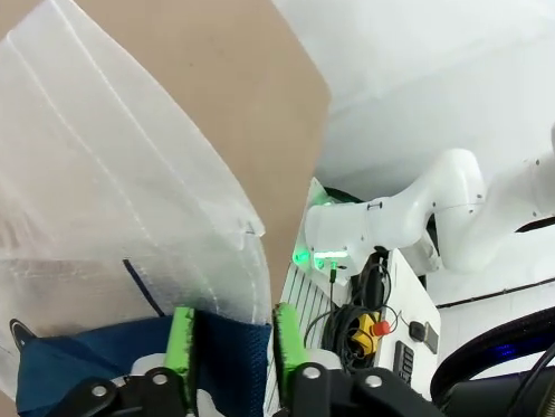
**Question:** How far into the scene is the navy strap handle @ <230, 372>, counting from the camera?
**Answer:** roughly 0.14 m

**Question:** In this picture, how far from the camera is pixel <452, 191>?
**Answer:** roughly 0.73 m

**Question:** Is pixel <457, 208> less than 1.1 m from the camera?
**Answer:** yes

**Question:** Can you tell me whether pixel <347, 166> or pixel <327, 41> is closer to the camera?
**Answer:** pixel <327, 41>

